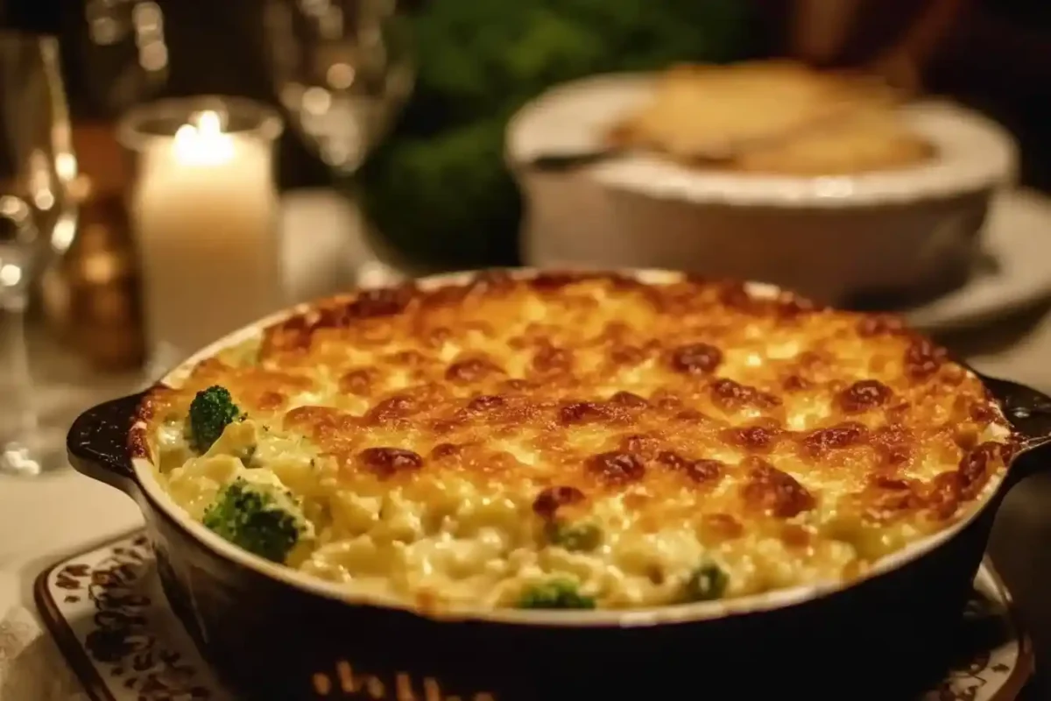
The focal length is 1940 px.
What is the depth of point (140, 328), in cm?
88.1
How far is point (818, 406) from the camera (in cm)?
62.7
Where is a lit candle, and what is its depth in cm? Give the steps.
Position in the image: (205, 230)
Opposite edges: (199, 348), (211, 110)
Apparent size = sqrt((211 - 199)**2 + (348 - 110)**2) = 238 px
True size ~ 10.6 cm
Depth = focal length * true size / apparent size = 1940 * 10.6 / 238 = 86.4 cm
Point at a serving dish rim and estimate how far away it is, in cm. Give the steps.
Position in the image: (504, 614)
Opposite edges: (131, 456), (951, 538)
Apparent size = sqrt((951 - 131)**2 + (538 - 456)**2) = 824 px
True size ~ 22.4 cm
Depth = focal length * true size / apparent size = 1940 * 22.4 / 824 = 52.7 cm
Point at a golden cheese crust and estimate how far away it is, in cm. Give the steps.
Position in the image: (599, 436)
Opposite edges: (132, 436), (1009, 442)
Apparent size = sqrt((1009 - 132)**2 + (442 - 436)**2) = 877 px
True size ~ 27.1 cm
Depth = focal length * true size / apparent size = 1940 * 27.1 / 877 = 59.9 cm
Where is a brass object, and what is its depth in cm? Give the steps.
Position in the image: (98, 262)
Opposite edges: (95, 125), (100, 367)
Apparent size = sqrt((100 - 95)**2 + (367 - 125)**2) = 242 px
True size ~ 10.9 cm
Depth = focal length * true size / apparent size = 1940 * 10.9 / 242 = 87.4 cm
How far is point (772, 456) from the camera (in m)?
0.59
